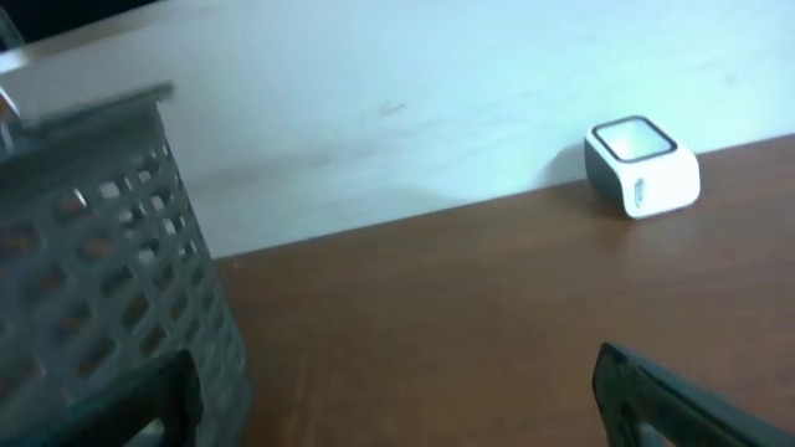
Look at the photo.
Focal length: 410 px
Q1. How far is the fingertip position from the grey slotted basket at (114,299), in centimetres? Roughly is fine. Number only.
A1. 20

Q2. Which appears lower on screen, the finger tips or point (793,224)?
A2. the finger tips

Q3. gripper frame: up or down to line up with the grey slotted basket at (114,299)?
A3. down

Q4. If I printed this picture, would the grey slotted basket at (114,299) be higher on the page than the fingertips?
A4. yes

